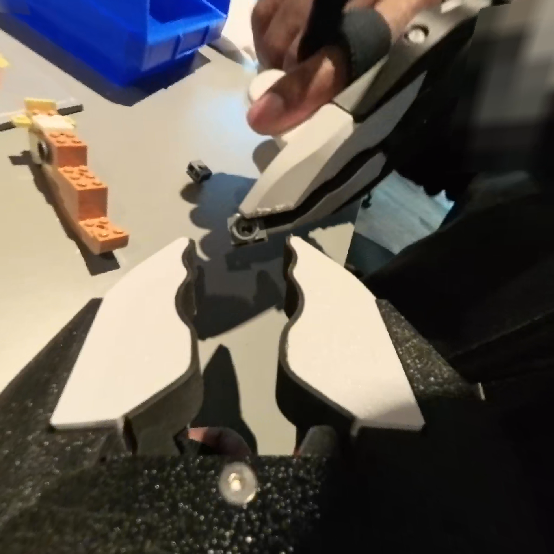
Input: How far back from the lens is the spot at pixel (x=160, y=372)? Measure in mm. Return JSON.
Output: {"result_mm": 69}
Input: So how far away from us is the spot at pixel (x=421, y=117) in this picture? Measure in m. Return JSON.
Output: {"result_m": 0.164}
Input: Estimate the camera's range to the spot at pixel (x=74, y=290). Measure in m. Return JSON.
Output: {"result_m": 0.152}
